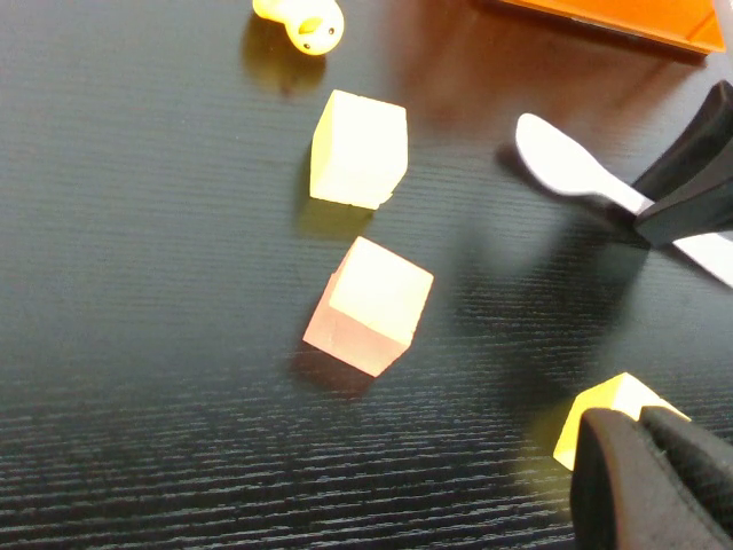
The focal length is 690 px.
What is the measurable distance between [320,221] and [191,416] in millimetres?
113

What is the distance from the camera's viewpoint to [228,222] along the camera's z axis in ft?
1.03

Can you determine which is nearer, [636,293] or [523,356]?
[523,356]

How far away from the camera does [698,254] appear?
41.0 cm

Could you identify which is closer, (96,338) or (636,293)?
(96,338)

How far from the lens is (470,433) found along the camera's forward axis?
0.31m

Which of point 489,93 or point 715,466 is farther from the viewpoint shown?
point 489,93

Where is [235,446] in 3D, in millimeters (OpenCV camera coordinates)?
(-49, 63, 269)

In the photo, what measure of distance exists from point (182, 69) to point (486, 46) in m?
0.20

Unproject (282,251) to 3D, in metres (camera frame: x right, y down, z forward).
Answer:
(-0.037, -0.015, 0.317)

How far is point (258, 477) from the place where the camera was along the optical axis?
26.7 cm

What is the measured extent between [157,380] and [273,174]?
0.385 ft

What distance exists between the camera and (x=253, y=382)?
0.28 metres

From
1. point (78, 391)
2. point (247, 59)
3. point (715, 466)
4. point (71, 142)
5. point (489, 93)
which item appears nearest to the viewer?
point (715, 466)

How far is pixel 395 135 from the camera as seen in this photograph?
1.055 feet

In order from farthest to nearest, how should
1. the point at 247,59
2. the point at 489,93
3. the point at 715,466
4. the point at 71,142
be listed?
the point at 489,93 → the point at 247,59 → the point at 71,142 → the point at 715,466

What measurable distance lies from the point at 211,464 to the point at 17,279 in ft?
0.34

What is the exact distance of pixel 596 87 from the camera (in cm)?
45.7

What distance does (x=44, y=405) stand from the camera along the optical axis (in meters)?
0.25

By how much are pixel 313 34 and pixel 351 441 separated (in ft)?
0.68

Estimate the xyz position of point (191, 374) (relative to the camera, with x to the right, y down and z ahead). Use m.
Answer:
(-0.068, 0.036, 0.277)

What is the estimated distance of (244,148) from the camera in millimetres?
336

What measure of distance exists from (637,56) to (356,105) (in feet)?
0.88
